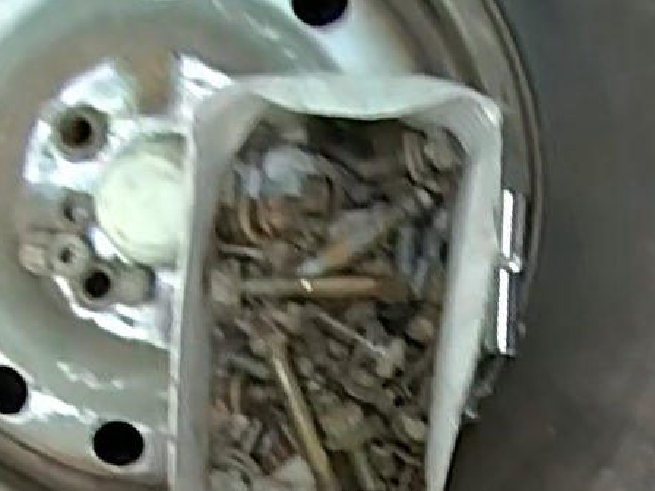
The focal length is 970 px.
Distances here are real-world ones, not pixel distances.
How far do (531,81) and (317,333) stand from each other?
6.42 inches

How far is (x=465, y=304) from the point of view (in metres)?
0.397

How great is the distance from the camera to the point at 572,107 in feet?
1.584

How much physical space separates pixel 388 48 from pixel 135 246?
0.162 meters

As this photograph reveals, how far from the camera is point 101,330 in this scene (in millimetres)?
525

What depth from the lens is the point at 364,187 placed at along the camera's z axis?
18.38 inches

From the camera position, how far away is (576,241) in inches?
19.01

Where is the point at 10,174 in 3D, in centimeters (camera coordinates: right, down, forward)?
(-16.5, -3.6, 51.1)

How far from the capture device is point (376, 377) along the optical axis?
1.508 feet

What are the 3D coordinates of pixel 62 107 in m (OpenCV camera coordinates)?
(-0.139, -0.072, 0.519)

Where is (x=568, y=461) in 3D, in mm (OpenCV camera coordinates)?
(122, 110, 487)

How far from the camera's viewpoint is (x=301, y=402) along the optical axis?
46.3cm

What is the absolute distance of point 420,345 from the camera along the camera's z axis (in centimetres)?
47.2

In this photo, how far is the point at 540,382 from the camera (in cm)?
48.3
